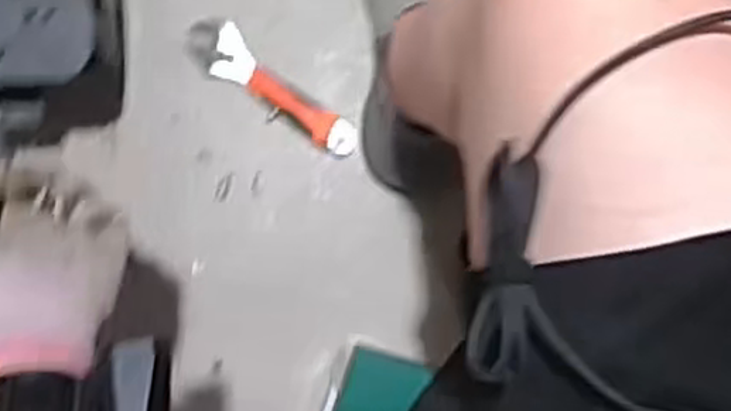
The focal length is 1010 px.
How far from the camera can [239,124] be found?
3.096ft

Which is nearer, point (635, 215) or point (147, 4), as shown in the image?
point (635, 215)

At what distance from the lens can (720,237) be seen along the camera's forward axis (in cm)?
43.2

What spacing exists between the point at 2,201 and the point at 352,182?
37.1 centimetres

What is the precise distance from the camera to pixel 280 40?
0.985 meters

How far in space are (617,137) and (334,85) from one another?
0.585m

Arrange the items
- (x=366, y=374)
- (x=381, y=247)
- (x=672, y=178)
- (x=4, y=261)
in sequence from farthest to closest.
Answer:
1. (x=381, y=247)
2. (x=366, y=374)
3. (x=4, y=261)
4. (x=672, y=178)

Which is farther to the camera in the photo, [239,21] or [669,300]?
[239,21]

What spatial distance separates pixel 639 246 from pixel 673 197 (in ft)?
0.086

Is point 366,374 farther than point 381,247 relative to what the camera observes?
No

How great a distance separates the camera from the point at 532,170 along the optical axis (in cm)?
44.1

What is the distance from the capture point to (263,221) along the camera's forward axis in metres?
0.948

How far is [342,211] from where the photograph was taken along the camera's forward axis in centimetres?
94.3

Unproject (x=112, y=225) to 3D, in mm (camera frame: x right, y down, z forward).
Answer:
(-154, 11, 639)

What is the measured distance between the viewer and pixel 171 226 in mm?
945

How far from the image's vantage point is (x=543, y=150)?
1.433ft

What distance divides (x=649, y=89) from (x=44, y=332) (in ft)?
1.154

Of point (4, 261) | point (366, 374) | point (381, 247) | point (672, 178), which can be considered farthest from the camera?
point (381, 247)

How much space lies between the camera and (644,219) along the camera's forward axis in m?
0.436

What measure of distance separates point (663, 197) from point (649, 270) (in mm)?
34

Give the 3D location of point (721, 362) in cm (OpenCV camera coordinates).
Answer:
(15.5, 6.8, 43.7)

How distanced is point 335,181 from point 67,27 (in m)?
0.275

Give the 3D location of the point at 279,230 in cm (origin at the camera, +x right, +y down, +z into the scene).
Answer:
(-7.8, 2.2, 94.8)
